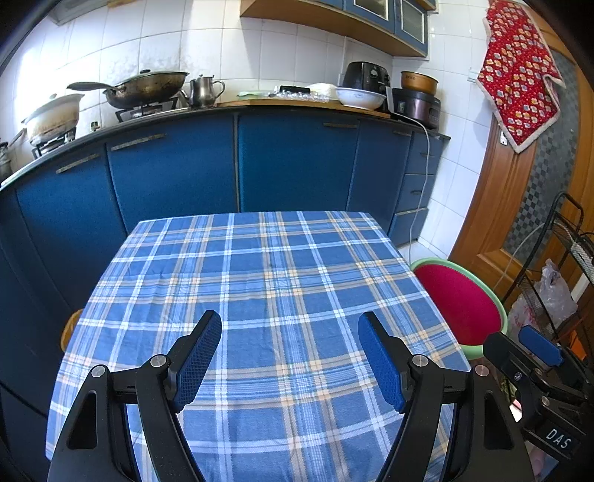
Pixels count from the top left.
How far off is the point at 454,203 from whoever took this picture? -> roughly 45.3 inches
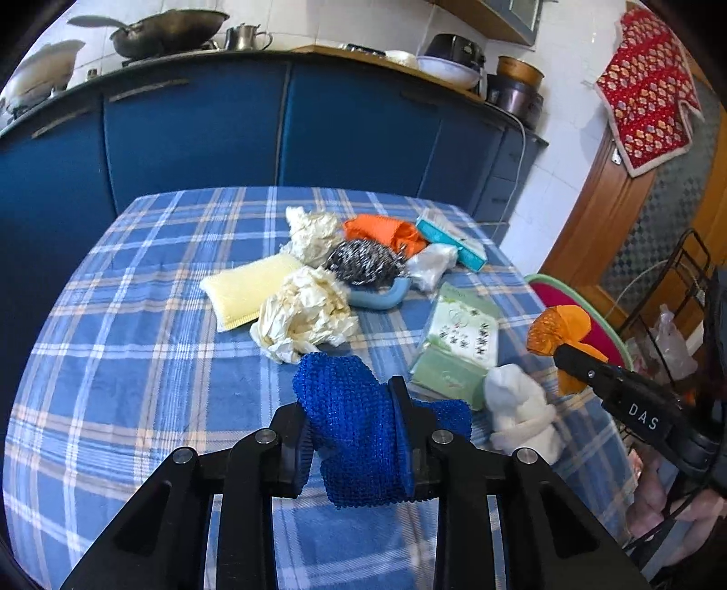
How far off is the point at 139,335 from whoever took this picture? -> roughly 6.7 inches
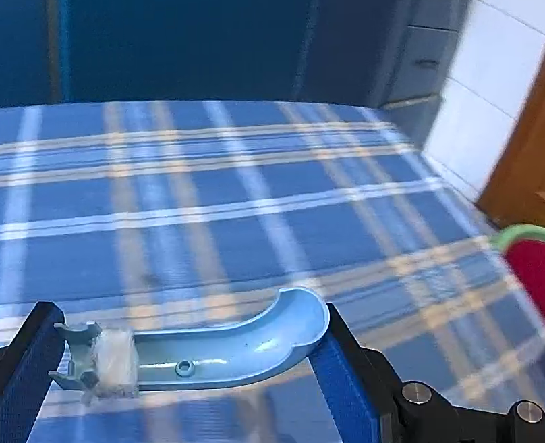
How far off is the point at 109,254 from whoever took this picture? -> roughly 8.1 inches
